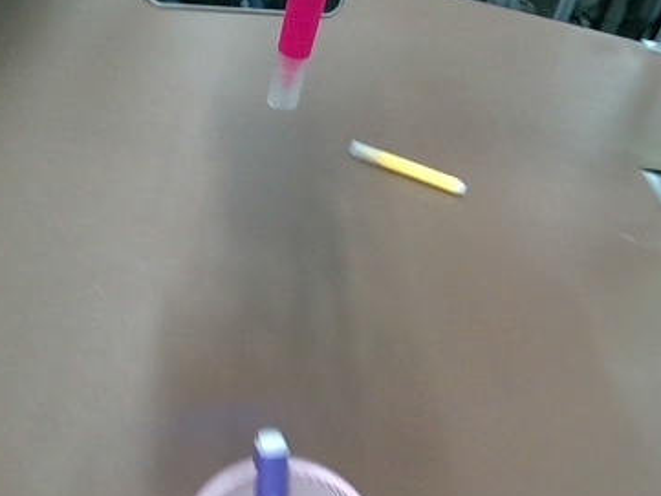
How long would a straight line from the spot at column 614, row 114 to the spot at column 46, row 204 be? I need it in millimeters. About 860 mm
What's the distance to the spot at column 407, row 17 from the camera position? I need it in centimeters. About 126.6 cm
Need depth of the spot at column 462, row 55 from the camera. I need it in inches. About 45.9 in
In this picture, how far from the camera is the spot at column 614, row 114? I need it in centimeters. About 111.0 cm
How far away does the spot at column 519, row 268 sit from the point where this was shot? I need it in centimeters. About 70.6 cm
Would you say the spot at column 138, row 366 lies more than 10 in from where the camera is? Yep
